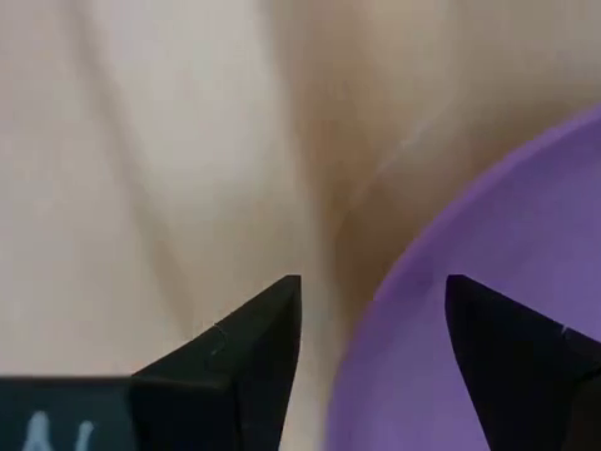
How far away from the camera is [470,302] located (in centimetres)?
8.7

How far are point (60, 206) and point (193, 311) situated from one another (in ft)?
0.151

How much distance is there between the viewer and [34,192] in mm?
116

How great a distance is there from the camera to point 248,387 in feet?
0.207

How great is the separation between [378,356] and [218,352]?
68 millimetres

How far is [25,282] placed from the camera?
0.398ft

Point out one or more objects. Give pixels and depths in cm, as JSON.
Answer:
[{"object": "plate", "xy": [559, 214], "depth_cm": 10.9}]

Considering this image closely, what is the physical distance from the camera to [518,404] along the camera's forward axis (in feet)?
0.225

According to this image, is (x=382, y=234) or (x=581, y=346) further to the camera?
(x=382, y=234)

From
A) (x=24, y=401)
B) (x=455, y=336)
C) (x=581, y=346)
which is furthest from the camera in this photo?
(x=455, y=336)

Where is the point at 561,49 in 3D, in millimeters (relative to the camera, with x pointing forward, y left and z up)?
(104, -71, 48)

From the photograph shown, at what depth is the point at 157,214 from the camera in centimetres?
11.6

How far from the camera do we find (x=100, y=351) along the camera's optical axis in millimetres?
125

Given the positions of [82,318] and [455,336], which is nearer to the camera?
[455,336]

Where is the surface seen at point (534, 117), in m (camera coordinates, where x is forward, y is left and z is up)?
(0.108, -0.065, 0.030)

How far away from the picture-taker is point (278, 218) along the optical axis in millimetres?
116

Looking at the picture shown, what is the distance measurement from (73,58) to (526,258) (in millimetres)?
134

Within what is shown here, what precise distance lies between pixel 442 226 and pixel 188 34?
0.084 meters
